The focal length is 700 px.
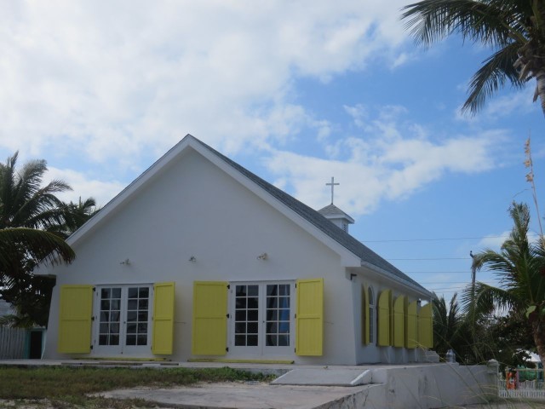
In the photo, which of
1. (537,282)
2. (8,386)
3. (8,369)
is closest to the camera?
(8,386)

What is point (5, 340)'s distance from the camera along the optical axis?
1870 cm

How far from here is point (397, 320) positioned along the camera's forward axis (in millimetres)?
19125

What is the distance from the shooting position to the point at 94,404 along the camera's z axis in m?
7.92

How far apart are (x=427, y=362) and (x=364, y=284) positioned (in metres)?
5.88

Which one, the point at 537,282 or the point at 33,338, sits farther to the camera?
the point at 33,338

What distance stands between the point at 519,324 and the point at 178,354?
57.7 ft

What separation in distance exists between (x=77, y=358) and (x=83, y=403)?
33.1 ft

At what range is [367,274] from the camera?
672 inches

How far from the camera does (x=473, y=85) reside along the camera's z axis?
14.6 m

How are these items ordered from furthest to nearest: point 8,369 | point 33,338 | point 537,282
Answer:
point 33,338, point 537,282, point 8,369

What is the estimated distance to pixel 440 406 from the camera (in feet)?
46.0

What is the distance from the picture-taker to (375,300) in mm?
17734

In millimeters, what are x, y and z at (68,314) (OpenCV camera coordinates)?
(-5139, 2778, 17625)

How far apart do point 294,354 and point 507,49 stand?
7.88m

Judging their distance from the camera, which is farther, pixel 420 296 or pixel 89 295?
pixel 420 296

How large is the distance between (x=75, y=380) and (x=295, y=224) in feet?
23.1

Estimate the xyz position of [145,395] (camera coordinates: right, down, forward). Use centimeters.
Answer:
(-167, 251, 917)

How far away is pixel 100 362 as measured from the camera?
1551cm

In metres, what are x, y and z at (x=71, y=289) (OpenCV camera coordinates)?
(-5.08, 2.15, 17.72)

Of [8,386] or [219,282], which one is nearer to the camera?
[8,386]

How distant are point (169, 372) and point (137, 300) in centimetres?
512

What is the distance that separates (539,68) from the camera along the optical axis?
451 inches
